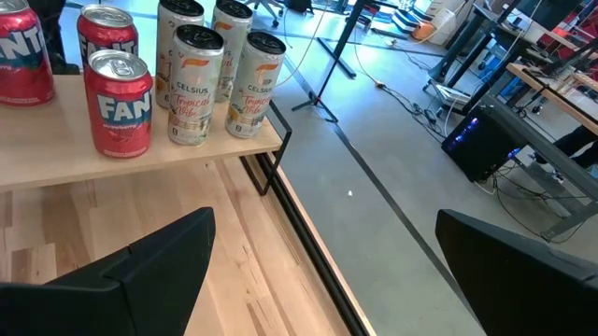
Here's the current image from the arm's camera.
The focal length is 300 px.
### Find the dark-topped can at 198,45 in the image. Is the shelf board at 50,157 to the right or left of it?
left

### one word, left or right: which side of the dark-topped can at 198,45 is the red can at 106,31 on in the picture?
left

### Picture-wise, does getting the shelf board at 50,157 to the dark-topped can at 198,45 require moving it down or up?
up

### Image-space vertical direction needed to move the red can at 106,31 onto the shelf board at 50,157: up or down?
down

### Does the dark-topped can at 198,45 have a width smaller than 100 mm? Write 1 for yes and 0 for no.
1

